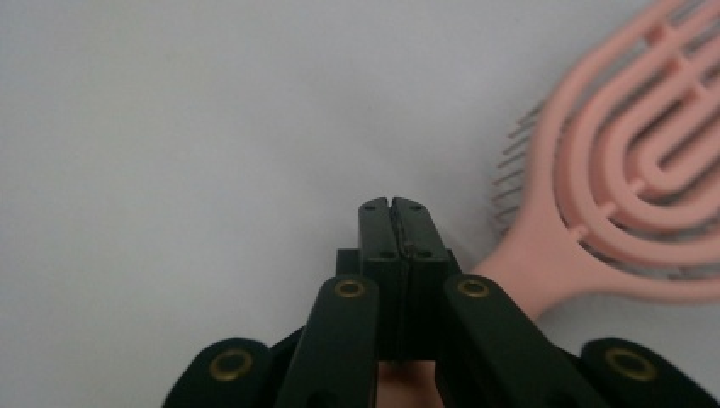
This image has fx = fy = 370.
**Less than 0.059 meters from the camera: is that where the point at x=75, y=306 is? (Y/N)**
N.

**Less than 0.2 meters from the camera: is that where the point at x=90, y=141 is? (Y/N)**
Y.

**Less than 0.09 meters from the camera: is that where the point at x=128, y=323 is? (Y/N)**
N.

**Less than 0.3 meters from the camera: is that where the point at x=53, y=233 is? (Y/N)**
Y.

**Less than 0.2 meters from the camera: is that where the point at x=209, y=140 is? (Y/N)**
Y.

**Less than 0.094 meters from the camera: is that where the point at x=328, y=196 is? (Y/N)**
N.

